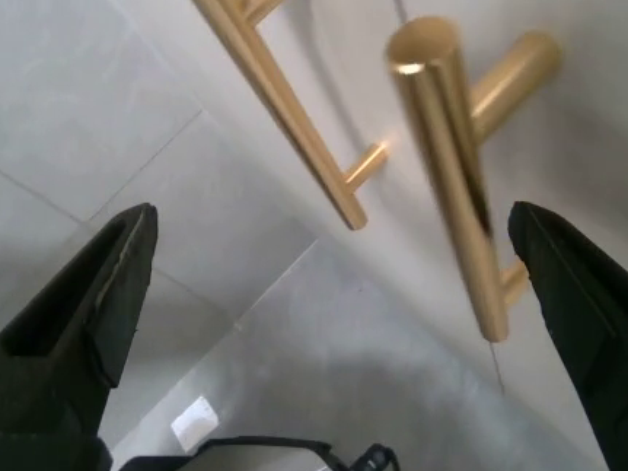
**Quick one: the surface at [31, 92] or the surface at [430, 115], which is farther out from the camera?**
the surface at [31, 92]

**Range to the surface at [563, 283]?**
~10.4 centimeters

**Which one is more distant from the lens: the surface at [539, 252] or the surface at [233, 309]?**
the surface at [233, 309]

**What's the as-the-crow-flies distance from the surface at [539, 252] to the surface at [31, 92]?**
~57.2 centimeters

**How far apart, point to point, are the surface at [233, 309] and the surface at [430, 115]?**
~83.4 centimeters

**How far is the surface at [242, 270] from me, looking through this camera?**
~88.1 centimeters

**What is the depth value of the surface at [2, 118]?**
~51.7 centimeters

